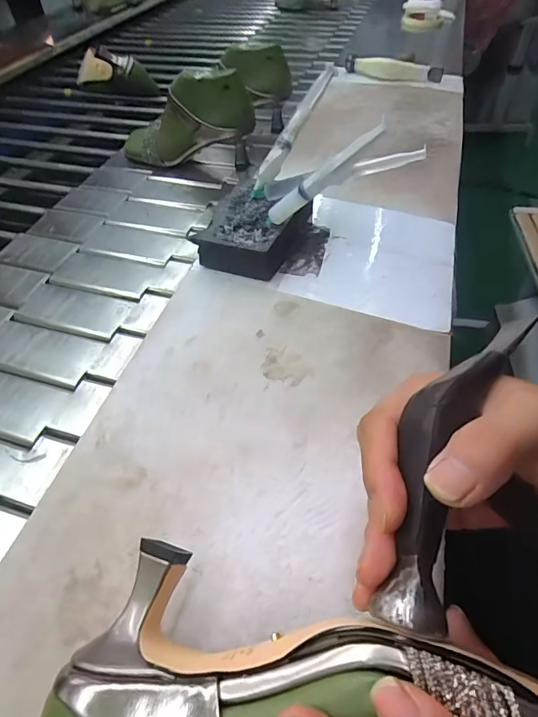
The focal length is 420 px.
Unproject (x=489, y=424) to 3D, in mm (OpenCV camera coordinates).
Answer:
(90, 27, 173)

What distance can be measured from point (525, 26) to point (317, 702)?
2472 mm

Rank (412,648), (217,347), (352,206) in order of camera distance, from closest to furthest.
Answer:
1. (412,648)
2. (217,347)
3. (352,206)

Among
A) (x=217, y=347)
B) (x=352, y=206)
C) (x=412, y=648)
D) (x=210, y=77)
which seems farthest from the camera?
(x=210, y=77)

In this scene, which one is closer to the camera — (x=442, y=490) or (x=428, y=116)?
(x=442, y=490)

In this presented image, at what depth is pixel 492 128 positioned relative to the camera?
6.952ft

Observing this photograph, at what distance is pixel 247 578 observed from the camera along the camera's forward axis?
9.61 inches

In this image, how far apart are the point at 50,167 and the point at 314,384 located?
64.9 cm

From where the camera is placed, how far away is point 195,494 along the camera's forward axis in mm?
274

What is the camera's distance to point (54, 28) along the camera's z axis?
1669 mm

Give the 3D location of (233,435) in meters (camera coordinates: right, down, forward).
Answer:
(-0.025, 0.055, 0.300)

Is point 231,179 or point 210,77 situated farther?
point 231,179

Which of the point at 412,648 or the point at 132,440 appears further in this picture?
the point at 132,440

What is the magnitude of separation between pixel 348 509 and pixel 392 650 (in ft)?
0.369

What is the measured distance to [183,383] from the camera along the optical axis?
332mm

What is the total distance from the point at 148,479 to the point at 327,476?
118 mm

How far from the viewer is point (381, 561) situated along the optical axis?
17.2cm

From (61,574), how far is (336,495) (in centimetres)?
17.0

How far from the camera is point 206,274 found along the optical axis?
0.417 m

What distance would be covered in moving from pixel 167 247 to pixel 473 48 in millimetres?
2013

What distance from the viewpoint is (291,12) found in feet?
4.606

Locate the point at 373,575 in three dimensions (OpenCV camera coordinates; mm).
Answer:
(43, 89, 173)

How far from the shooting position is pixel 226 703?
0.160 meters
